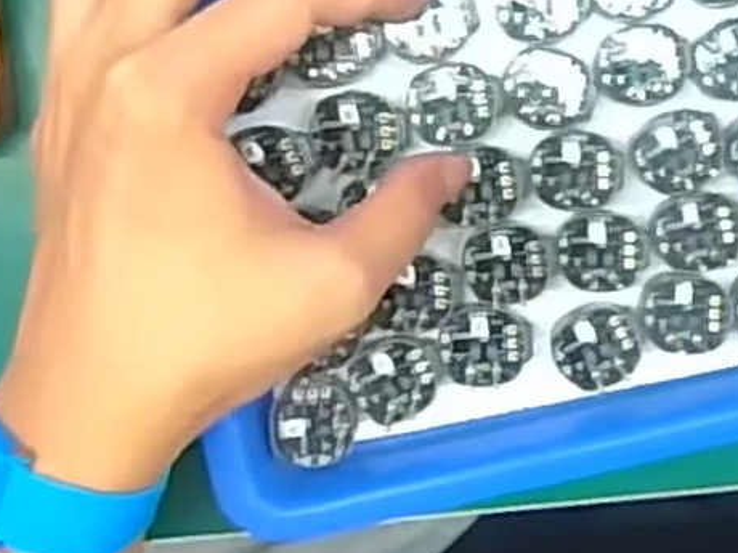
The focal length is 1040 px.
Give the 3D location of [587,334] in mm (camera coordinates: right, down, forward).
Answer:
(68, 18, 318)

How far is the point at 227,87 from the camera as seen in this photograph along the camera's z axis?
258 millimetres

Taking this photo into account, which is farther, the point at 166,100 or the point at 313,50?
the point at 313,50

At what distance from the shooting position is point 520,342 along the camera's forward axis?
320mm

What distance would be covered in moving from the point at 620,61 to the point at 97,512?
188 millimetres

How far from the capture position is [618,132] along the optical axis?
0.307 metres

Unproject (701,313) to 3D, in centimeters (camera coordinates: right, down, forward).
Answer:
(10.3, 1.2, 31.3)

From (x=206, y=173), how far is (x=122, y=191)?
19 millimetres

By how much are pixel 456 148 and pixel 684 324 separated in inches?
3.53

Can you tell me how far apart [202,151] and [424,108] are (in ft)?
0.267

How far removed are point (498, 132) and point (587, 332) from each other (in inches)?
2.68

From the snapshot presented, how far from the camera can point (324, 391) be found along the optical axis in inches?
12.87

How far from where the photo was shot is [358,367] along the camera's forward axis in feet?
1.064

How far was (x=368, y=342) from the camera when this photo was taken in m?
0.323

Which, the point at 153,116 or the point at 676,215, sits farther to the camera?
the point at 676,215

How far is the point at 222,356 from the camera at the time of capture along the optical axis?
26.4 centimetres

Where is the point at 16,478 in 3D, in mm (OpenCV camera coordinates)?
(-82, 48, 277)

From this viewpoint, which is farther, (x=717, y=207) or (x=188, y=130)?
(x=717, y=207)

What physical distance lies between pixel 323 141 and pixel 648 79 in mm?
100

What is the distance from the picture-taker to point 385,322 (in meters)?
0.322

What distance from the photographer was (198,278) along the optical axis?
25.9 centimetres
